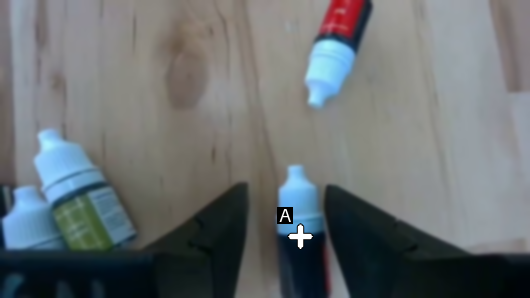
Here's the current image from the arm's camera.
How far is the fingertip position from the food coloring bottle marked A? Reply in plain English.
It measures 0.8in.
